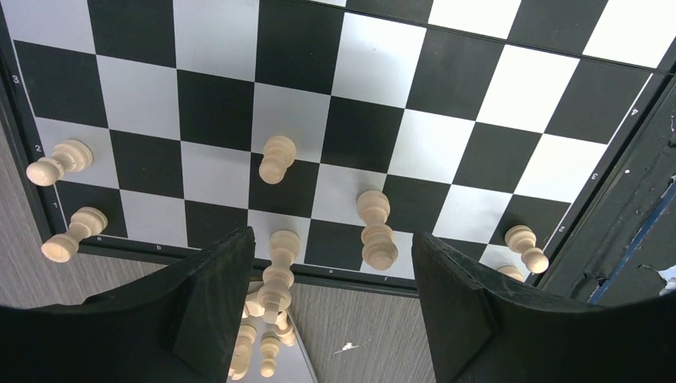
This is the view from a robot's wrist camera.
Relative to the gripper's fingertips, which is closer, the dozen pale beige wooden chessmen at x=379, y=251 or the pale pawn at x=71, y=159?
dozen pale beige wooden chessmen
Farther from the gripper's fingertips: the board at x=451, y=107 or the toppled pawn at x=280, y=147?
board
